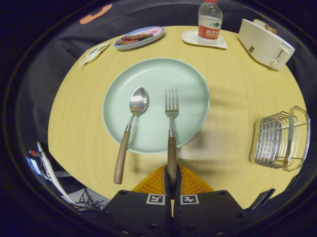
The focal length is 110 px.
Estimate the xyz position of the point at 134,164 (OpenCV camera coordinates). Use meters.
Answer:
(-0.047, 0.095, 0.176)

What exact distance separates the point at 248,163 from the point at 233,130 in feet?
0.27

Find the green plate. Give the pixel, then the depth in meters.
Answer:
(188, 79), 0.185 meters

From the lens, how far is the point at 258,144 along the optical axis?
0.11 metres

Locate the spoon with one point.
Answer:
[123, 147]

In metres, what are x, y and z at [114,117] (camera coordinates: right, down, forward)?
(-0.088, -0.004, 0.201)

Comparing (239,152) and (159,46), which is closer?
(239,152)

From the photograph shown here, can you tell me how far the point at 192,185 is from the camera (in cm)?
8.3

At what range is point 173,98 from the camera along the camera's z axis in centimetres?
18.5

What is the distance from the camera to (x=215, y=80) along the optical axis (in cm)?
18.4

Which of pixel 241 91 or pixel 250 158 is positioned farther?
pixel 241 91

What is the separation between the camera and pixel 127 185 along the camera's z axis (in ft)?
0.55

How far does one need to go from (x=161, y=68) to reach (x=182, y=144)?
18.0cm

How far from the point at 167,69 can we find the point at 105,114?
0.16 meters

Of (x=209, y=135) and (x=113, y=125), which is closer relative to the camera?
(x=209, y=135)

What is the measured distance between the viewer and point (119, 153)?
146mm

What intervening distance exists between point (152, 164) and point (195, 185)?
0.10m

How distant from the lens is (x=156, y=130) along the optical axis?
177mm

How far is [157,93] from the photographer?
0.20 metres

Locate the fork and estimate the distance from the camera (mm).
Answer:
[171,131], 155 mm
